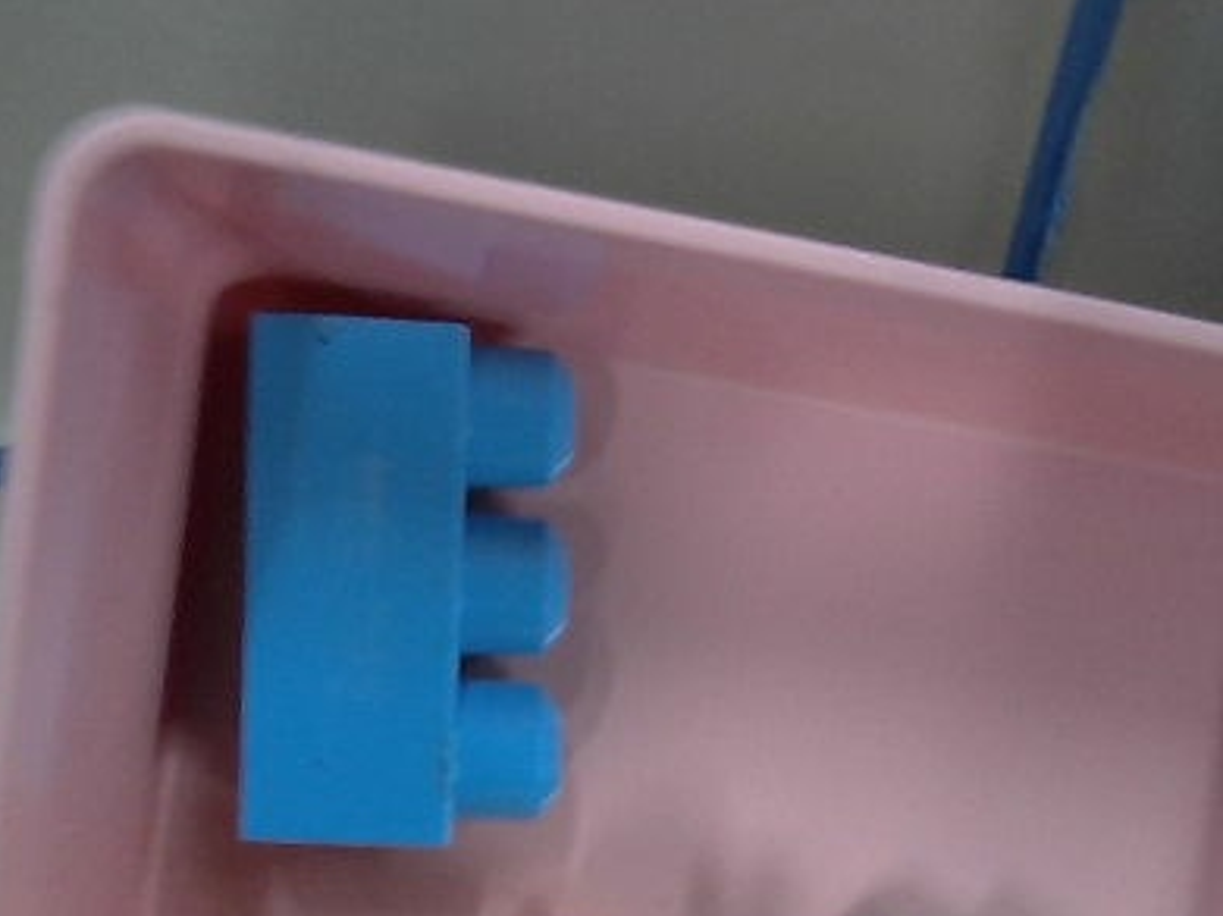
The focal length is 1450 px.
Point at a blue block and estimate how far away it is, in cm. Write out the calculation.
Location: (381, 418)
Opposite edges: (395, 846), (415, 323)
Apparent size = √((415 - 395)² + (846 - 323)²) = 523 px
True size ≈ 10.0 cm
Distance = focal length × true size / apparent size = 1450 × 10.0 / 523 = 27.7 cm
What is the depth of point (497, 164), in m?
0.329
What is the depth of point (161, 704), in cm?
31.9
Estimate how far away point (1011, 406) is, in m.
0.324
